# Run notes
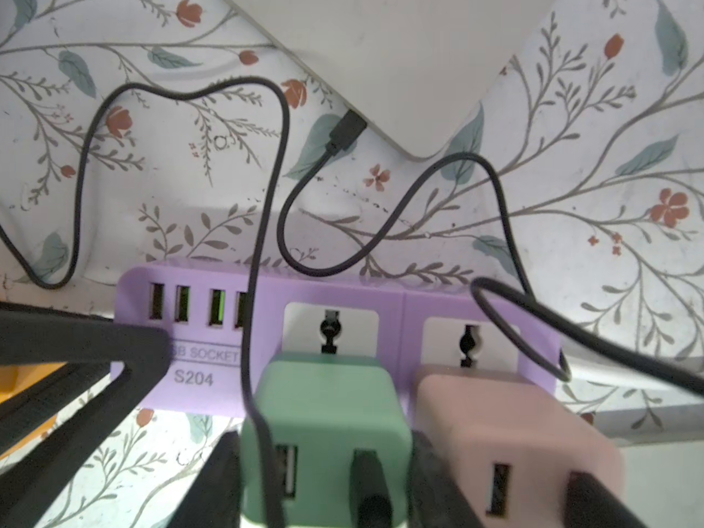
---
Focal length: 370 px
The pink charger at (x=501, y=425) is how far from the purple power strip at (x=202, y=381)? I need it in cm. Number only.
9.8
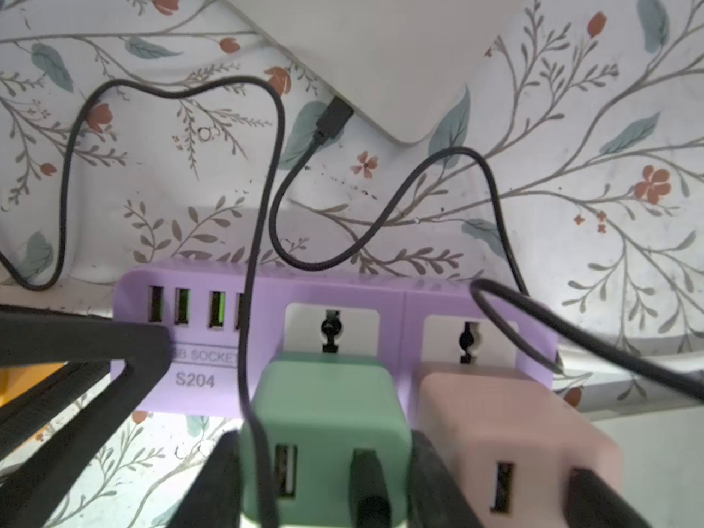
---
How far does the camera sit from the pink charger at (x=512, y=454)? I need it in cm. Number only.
9.8
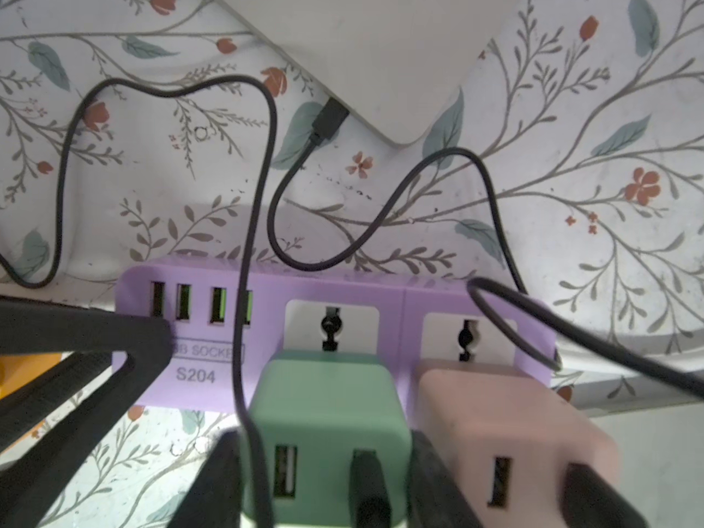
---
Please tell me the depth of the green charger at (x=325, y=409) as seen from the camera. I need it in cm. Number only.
9.1
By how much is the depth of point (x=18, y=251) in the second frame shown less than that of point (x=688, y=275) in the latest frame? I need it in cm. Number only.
3.1
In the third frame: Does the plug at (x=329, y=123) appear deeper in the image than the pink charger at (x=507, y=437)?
yes
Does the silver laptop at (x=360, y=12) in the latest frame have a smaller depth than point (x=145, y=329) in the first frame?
no
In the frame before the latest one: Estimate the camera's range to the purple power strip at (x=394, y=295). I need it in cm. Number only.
13.3
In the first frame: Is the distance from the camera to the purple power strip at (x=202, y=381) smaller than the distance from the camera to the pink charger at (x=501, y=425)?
no
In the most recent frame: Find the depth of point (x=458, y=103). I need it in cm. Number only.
16.1
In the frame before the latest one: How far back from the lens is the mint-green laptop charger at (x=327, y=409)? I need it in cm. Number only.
9.3
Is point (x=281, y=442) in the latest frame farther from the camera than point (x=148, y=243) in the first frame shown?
no
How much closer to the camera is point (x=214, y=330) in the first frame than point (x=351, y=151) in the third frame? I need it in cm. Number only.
2.9
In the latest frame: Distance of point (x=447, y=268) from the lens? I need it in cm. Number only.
16.8
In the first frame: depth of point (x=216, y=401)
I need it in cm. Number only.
13.1
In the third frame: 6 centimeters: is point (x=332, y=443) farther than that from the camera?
yes
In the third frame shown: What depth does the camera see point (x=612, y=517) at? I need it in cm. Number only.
8.6
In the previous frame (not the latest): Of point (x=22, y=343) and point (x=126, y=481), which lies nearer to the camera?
point (x=22, y=343)
